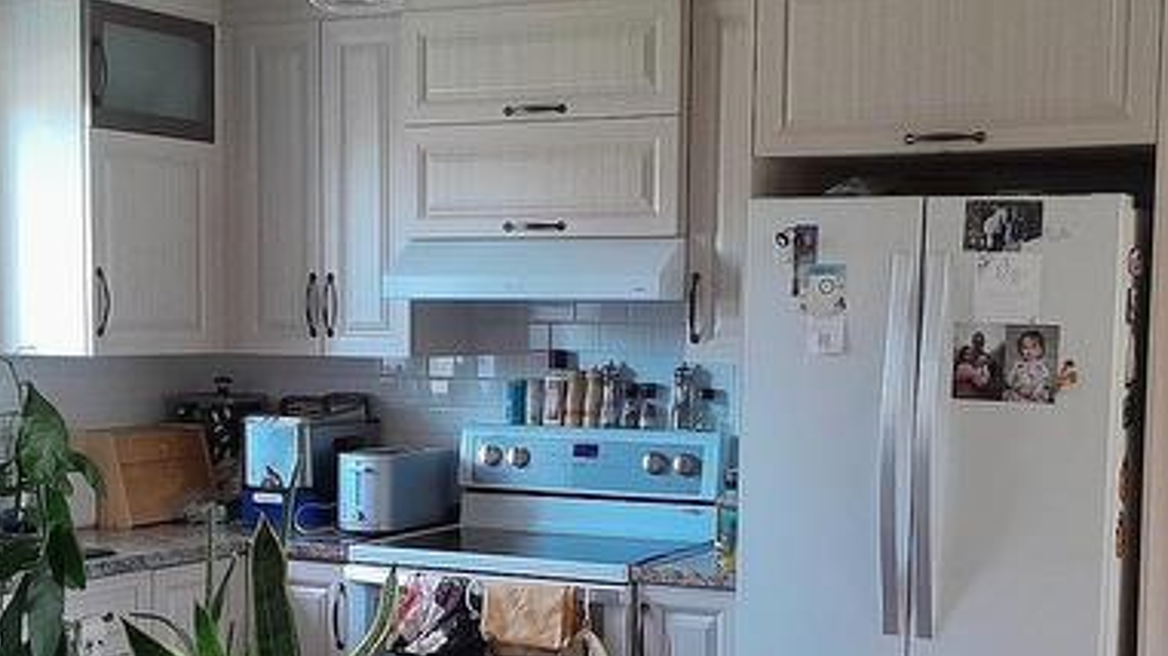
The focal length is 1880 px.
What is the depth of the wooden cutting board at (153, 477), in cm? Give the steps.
Edges: (77, 444), (207, 444)
Actual size ≈ 36.2 cm
Size in pixels = 207 - 77 = 130 px
Distance = focal length * actual size / size in pixels = 1880 * 36.2 / 130 = 523.5 cm
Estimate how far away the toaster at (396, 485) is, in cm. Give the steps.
Edges: (337, 490), (456, 490)
Actual size ≈ 32.2 cm
Size in pixels = 456 - 337 = 119 px
Distance = focal length * actual size / size in pixels = 1880 * 32.2 / 119 = 508.7 cm
